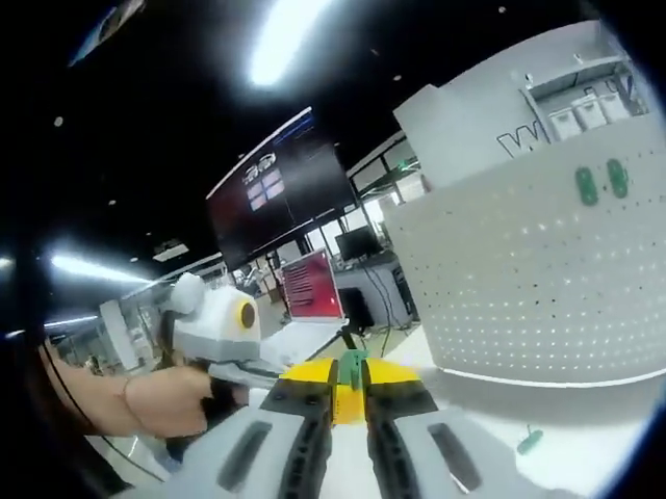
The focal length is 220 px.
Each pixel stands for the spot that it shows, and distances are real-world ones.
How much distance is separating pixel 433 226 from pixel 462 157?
2.529 meters

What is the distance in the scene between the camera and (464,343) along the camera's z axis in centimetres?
34.2

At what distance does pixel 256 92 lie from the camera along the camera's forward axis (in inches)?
61.99

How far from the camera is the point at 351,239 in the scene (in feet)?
9.905

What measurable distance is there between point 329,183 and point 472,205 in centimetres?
39.6

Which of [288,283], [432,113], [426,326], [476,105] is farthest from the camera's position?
[432,113]

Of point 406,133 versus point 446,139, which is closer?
point 446,139

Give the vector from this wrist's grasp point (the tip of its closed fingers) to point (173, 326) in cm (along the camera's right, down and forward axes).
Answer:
(-15.2, 0.3, 0.4)

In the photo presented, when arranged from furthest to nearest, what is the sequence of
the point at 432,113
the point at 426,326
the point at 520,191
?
the point at 432,113 → the point at 426,326 → the point at 520,191

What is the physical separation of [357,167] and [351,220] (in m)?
1.393

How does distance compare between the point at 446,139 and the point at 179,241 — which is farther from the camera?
the point at 179,241

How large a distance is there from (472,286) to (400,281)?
7.370 feet

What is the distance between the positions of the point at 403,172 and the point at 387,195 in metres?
0.619

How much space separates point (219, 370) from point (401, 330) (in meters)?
2.627

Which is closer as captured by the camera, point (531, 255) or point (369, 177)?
point (531, 255)

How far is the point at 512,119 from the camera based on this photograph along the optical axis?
1565 mm

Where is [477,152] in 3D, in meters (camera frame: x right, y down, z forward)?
(1.540, -1.213, 2.049)

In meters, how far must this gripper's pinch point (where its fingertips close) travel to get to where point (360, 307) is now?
2.628

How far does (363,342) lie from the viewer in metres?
2.424

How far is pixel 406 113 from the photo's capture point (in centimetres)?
245.5

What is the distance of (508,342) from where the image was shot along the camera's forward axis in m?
0.263

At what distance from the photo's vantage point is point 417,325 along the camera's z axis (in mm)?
2430

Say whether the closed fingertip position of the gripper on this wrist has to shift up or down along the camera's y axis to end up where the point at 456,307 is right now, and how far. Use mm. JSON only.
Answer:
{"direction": "down", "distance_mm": 33}

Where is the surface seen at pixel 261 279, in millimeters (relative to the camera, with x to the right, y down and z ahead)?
(-1892, 534, 4693)

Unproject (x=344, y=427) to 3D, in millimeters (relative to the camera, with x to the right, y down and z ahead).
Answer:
(-2, 357, 353)

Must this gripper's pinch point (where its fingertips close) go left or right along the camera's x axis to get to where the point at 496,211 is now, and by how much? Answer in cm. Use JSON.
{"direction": "right", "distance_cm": 18.2}

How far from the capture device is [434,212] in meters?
0.311
